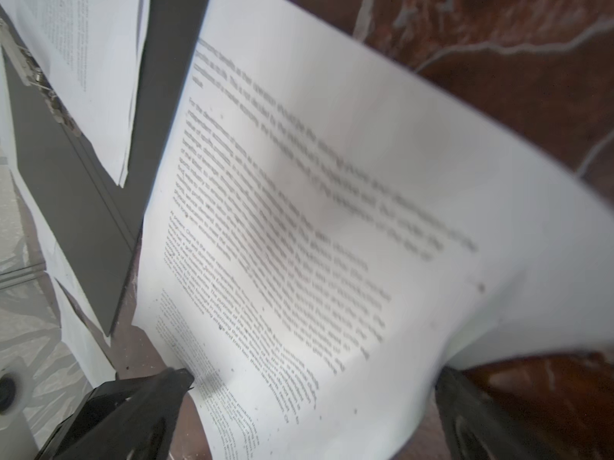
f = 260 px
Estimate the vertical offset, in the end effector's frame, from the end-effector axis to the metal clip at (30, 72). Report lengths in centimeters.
The gripper should go 10.2 centimeters up.
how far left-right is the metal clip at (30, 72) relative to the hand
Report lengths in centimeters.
Something like 22.7 centimeters left.
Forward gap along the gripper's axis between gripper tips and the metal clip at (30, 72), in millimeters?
That'd be 191 millimeters.
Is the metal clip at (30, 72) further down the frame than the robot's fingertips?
No.
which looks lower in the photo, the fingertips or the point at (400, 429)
In the photo, the point at (400, 429) appears lower than the fingertips.
